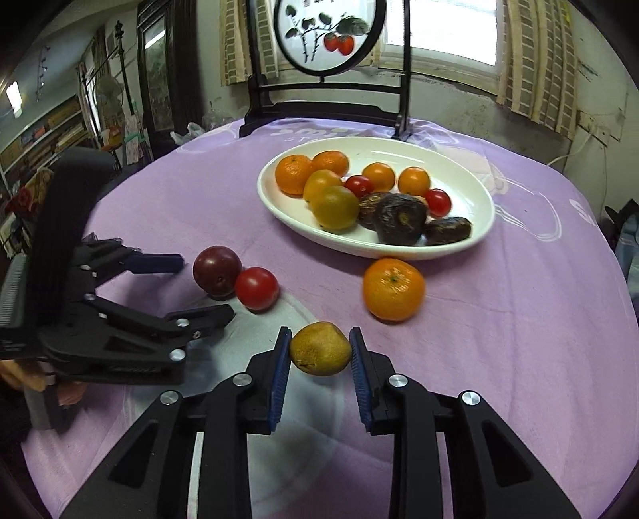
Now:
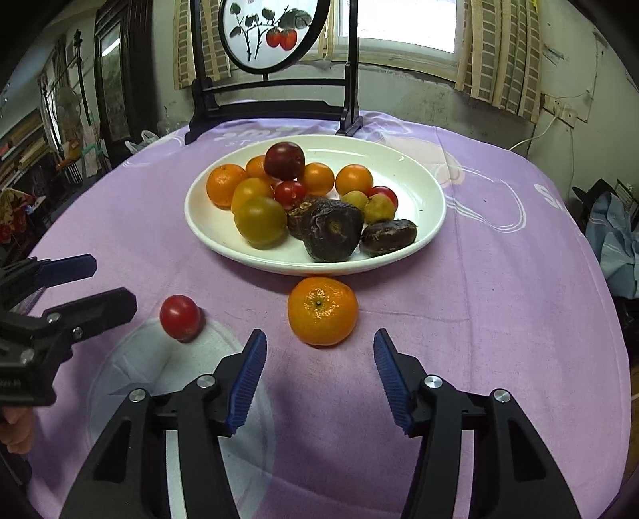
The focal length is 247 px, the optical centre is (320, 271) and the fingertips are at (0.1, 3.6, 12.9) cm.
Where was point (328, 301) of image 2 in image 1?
[403, 279]
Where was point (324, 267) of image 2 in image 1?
[399, 249]
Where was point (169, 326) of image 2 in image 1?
[245, 296]
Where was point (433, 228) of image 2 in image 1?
[485, 229]
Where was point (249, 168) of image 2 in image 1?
[316, 162]
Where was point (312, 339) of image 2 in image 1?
[385, 314]
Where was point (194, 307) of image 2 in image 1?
[273, 279]
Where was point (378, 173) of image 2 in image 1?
[434, 177]
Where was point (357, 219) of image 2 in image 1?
[422, 213]
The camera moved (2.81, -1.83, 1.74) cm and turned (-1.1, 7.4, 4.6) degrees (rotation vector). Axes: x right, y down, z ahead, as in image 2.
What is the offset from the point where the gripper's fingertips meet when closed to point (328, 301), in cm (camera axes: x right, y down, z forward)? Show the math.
Match in image 1: (403, 279)
Lens distortion: too large to triangulate
Estimated depth: about 13.9 cm
Right of the camera = (x - centre x) * depth / focal length = (328 - 320) * 13.9 / 247 = 0.5 cm
Down from the camera = (y - centre y) * depth / focal length = (301 - 271) * 13.9 / 247 = 1.7 cm
Offset = (right, down, depth) - fingertips = (0.5, 1.7, 13.9) - (0.1, 3.6, 12.9) = (0.4, -1.9, 1.0) cm
Between the fingers? maybe
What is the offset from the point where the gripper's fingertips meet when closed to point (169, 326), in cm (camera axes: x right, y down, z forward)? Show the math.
Match in image 1: (245, 296)
Lens distortion: too large to triangulate
Estimated depth: about 13.5 cm
Right of the camera: about -9.8 cm
Down from the camera: about 3.5 cm
Offset = (right, down, depth) - fingertips = (-9.8, 3.5, 13.5) - (0.1, 3.6, 12.9) = (-9.9, -0.1, 0.6) cm
Between the fingers? no
